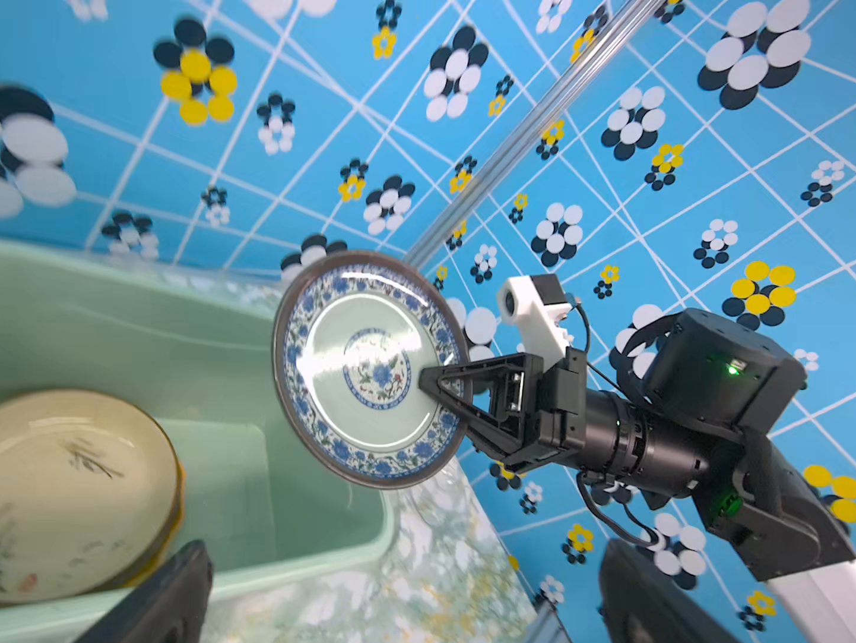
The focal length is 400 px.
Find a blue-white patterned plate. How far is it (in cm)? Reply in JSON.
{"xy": [364, 322], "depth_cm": 27.7}
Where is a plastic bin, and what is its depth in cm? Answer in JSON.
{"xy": [24, 318], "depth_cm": 34.3}
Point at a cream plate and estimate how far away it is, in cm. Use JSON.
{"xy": [48, 494], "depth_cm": 36.0}
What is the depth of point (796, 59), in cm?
59.9
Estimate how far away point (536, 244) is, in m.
0.829
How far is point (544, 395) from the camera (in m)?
0.268
